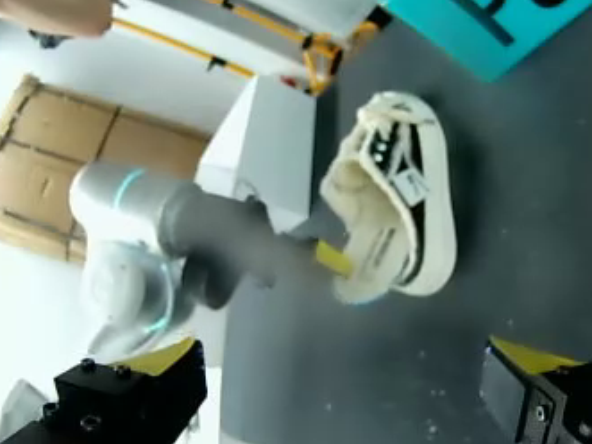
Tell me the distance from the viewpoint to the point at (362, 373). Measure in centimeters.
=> Maybe 41.4 centimeters.
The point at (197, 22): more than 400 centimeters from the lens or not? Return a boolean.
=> False
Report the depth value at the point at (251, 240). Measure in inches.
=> Maybe 14.8 inches.
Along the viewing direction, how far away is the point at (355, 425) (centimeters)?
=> Maybe 39.7 centimeters.
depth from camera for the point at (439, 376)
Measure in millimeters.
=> It's roughly 316 millimeters from the lens.
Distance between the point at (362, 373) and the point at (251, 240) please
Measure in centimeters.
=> Approximately 20.2 centimeters.
